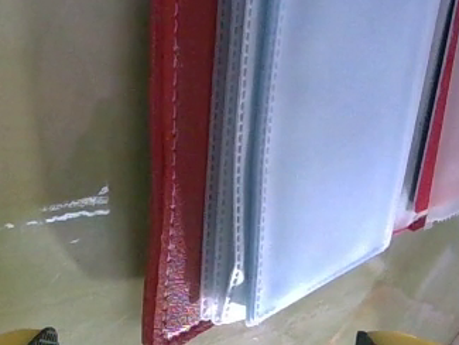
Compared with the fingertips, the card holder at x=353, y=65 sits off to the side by 31 mm right.
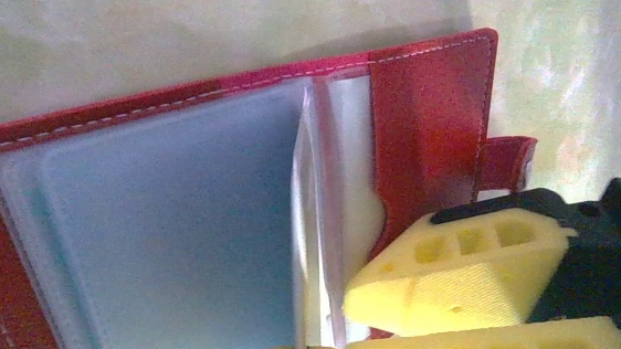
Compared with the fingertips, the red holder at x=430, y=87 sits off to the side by 39 mm right.
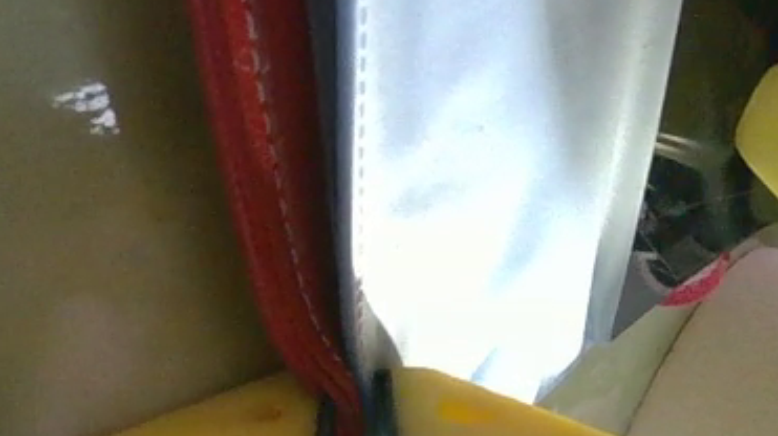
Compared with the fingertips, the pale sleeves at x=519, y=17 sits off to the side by 16 mm right.
